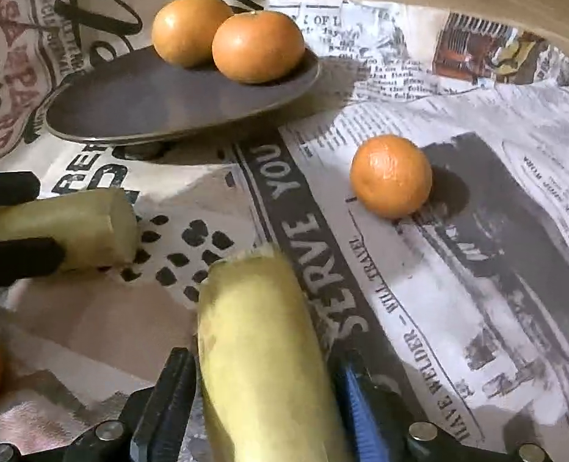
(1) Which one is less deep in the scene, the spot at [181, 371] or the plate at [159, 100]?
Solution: spot at [181, 371]
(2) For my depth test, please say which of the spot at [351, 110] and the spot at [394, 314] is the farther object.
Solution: spot at [351, 110]
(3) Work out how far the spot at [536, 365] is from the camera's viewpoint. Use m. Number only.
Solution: 0.110
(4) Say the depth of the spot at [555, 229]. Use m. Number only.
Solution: 0.158
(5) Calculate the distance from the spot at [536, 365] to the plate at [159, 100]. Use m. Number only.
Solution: 0.271
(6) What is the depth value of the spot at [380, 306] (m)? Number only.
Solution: 0.141
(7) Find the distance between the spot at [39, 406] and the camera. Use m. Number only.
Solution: 0.115
